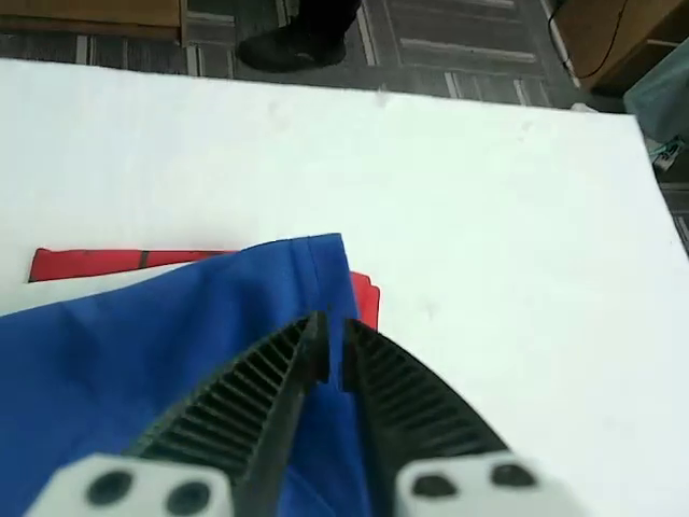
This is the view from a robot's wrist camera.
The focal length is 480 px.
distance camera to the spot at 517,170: 33.6 cm
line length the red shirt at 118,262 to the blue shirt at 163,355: 6.8 cm
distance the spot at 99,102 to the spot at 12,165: 5.6 cm
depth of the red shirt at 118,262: 22.8 cm
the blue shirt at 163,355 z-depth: 18.4 cm
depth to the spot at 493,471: 7.7 cm
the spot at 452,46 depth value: 131.2 cm
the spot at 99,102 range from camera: 27.1 cm
